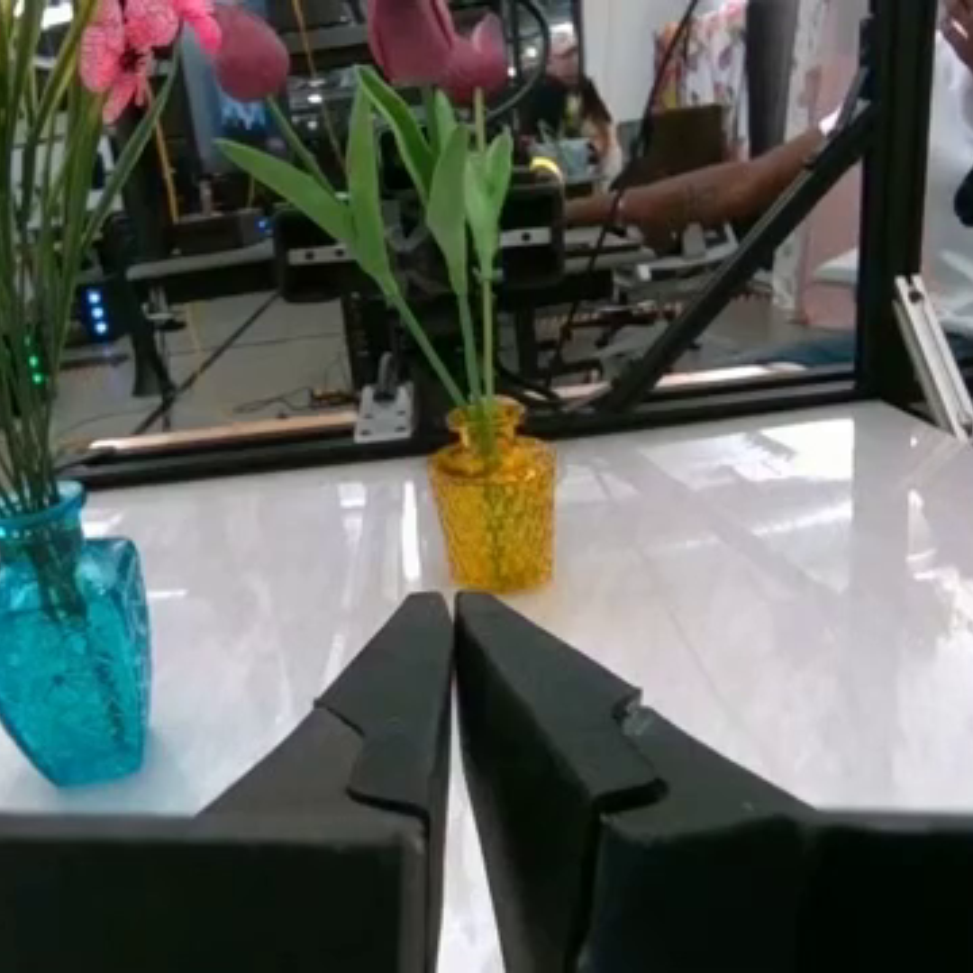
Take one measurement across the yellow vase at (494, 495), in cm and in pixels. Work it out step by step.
True size ≈ 6.6 cm
Edges: (436, 495), (552, 495)
Size in pixels = 552 - 436 = 116 px
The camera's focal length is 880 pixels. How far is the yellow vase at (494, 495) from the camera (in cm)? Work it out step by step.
Depth = focal length * true size / size in pixels = 880 * 6.6 / 116 = 50.1 cm
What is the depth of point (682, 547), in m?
0.53
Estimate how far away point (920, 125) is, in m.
0.66
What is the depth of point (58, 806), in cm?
38.2
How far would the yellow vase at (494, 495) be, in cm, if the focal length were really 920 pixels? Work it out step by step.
Depth = focal length * true size / size in pixels = 920 * 6.6 / 116 = 52.3 cm
